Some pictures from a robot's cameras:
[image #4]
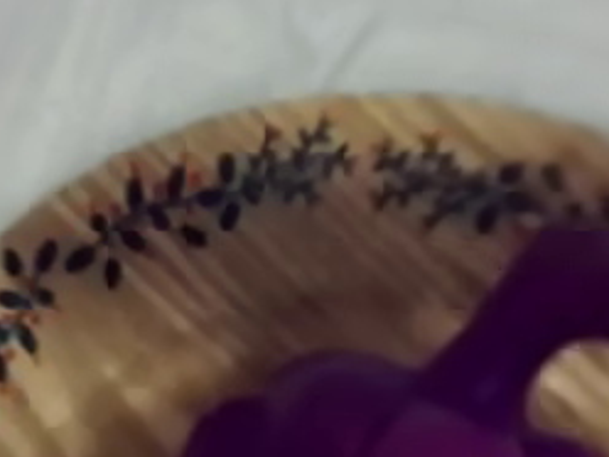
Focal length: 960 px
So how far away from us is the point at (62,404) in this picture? I'd say 24.2 centimetres.
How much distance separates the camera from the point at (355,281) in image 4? It's roughly 23.7 centimetres from the lens.
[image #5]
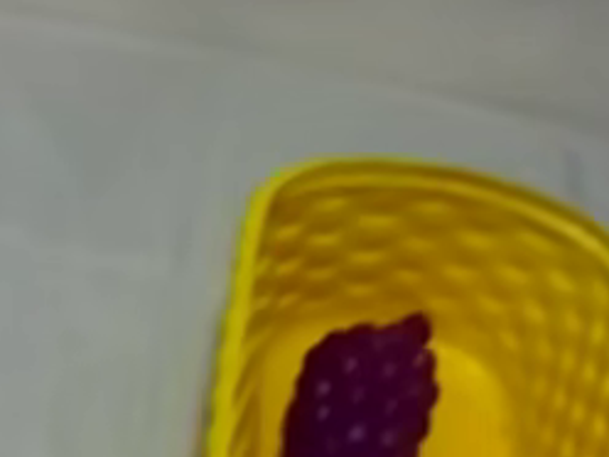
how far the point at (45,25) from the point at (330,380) Best guess: 35.2 centimetres.
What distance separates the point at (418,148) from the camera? Looks like 61.7 centimetres.
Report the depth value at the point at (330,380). 41.1 centimetres, roughly.
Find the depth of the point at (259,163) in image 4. 24.6 centimetres, roughly.
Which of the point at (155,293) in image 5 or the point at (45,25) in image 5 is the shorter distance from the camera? The point at (155,293) in image 5 is nearer the lens.
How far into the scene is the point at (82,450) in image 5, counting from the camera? It's roughly 41.9 centimetres from the lens.
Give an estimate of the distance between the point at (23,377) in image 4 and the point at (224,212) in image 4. The distance is about 6.9 centimetres.
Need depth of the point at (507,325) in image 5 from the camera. It's about 48.6 centimetres away.
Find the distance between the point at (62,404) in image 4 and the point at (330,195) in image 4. Just about 8.8 centimetres.
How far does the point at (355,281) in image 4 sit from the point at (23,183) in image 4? The distance is about 10.2 centimetres.
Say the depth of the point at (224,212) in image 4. 24.5 centimetres, roughly.
